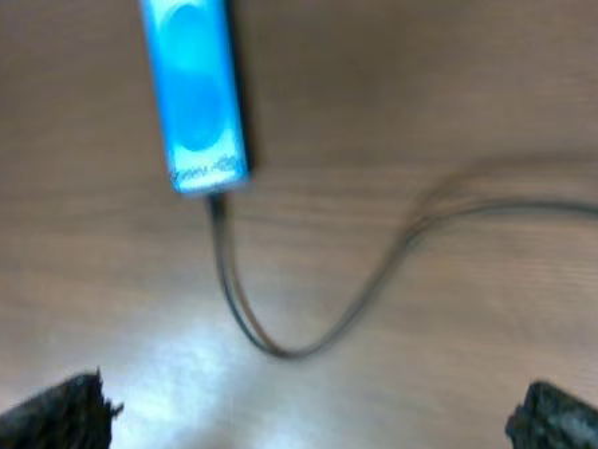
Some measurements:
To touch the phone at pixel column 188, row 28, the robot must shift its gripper nine centimetres left, eight centimetres up and twenty-seven centimetres forward.
